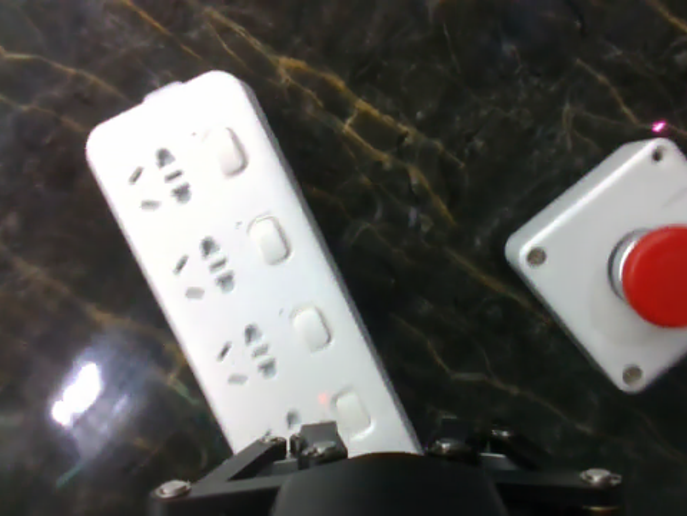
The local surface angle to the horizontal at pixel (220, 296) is 1°.
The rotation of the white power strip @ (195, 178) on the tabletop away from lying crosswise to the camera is 65°.
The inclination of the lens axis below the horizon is 83°.
